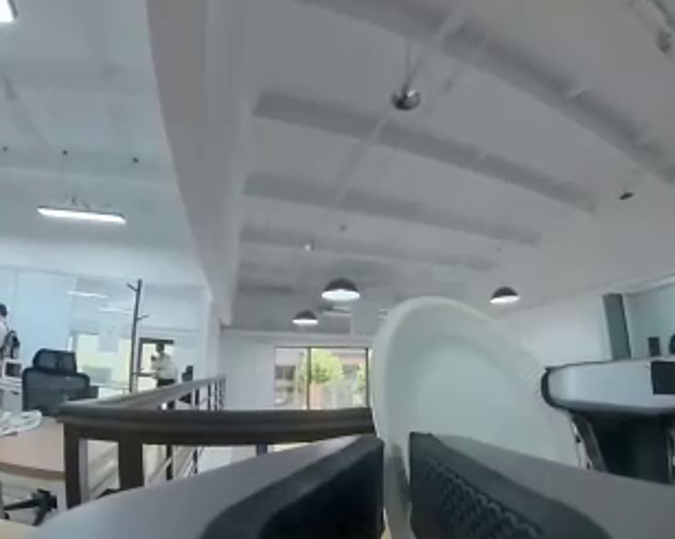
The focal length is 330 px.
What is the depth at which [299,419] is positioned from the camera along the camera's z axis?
2.692 feet

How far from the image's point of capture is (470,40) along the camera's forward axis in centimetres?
250.8

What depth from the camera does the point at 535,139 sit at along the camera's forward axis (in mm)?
3694

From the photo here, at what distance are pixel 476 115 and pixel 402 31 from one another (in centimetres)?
158.6

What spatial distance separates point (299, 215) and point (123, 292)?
10.771 ft

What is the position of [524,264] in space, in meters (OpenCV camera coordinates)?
(4.208, -0.131, 6.743)

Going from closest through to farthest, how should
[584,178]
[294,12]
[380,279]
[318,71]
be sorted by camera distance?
[294,12] < [318,71] < [584,178] < [380,279]

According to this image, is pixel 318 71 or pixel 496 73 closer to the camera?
pixel 496 73

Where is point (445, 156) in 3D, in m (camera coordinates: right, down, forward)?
(1.407, -1.522, 4.133)

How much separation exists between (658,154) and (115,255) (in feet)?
28.839

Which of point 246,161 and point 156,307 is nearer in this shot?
point 246,161

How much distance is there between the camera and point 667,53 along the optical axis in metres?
1.740

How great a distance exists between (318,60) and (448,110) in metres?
1.561

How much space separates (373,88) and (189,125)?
2379 millimetres

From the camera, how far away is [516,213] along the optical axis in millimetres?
5592

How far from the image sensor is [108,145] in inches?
163.61

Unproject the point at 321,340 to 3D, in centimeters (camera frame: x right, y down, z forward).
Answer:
(-41.4, 170.0, 792.8)

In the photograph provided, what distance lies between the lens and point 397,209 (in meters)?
5.531

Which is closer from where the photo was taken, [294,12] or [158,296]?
[294,12]

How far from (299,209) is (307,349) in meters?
3.785

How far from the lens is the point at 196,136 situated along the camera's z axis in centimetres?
165.6

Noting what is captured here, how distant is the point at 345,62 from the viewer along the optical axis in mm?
2990

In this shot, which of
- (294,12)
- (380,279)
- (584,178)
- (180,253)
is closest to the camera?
(294,12)
